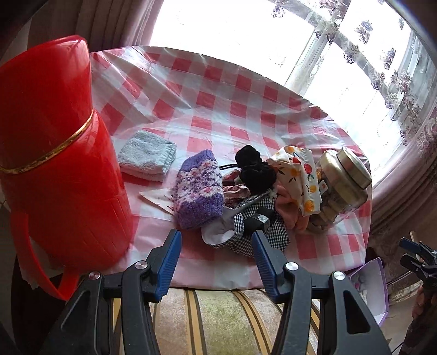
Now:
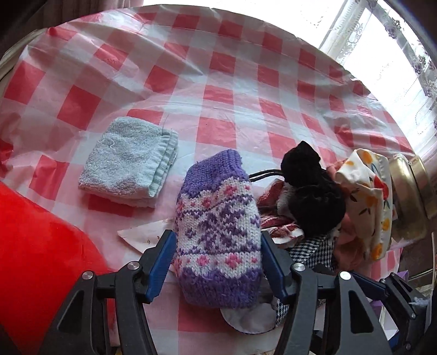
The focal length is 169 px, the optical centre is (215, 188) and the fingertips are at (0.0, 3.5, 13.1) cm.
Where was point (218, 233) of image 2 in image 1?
[201, 182]
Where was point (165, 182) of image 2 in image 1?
[169, 170]
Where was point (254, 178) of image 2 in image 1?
[221, 168]
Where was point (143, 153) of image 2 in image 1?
[157, 151]
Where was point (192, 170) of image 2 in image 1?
[186, 161]
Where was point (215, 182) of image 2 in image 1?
[199, 163]
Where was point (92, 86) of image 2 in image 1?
[120, 106]
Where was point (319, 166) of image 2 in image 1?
[258, 157]
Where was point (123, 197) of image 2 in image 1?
[146, 172]
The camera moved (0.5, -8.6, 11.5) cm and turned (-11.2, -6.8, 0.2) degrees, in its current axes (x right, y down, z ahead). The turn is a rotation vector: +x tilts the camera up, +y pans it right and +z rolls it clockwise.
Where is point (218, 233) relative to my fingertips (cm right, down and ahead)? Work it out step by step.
Match in image 1: (201, 182)
Lens distortion: small
Without the rotation = (201, 182) rotated by (11.2, 6.8, -0.2) degrees = (221, 148)
Shift in y = 148 - 233 = -85 px
Pixels from centre = 148 - 188 = -40 px
Depth = (focal length * move down - pixels from centre * move ahead) / shift = (169 * (-8.6) - (-40) * 11.5) / (-85) = (-1453.4 - (-460)) / (-85) = -993.4 / (-85) = 11.7 cm
Right of the camera = (x - centre x) * depth / focal length = (218 - 215) * 11.7 / 169 = 0.2 cm
Down from the camera = (y - centre y) * depth / focal length = (233 - 188) * 11.7 / 169 = 3.1 cm
From the fingertips = (right, down, depth) - fingertips = (0.2, 3.1, 11.7) - (0.0, 3.5, 13.1) = (0.2, -0.4, -1.4) cm
Between the fingers? yes
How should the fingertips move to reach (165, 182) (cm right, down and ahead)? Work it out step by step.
Match in image 1: (169, 170)
Lens distortion: small
Without the rotation = (169, 170) rotated by (11.2, 6.8, -0.2) degrees = (188, 136)
Shift in y = 136 - 182 = -46 px
Pixels from centre = 136 - 188 = -52 px
Depth = (focal length * move down - pixels from centre * move ahead) / shift = (169 * (-8.6) - (-52) * 11.5) / (-46) = (-1453.4 - (-598)) / (-46) = -855.4 / (-46) = 18.6 cm
Right of the camera = (x - centre x) * depth / focal length = (165 - 215) * 18.6 / 169 = -5.5 cm
Down from the camera = (y - centre y) * depth / focal length = (182 - 188) * 18.6 / 169 = -0.7 cm
From the fingertips = (right, down, depth) - fingertips = (-5.5, -0.7, 18.6) - (0.0, 3.5, 13.1) = (-5.5, -4.2, 5.5) cm
Between the fingers? no
